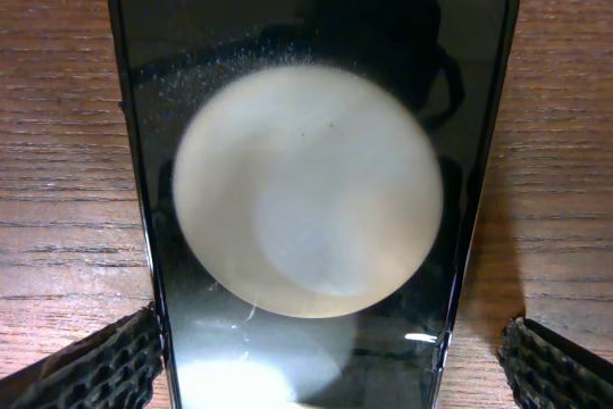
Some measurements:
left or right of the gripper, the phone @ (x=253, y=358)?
left
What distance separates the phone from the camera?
~102 millimetres
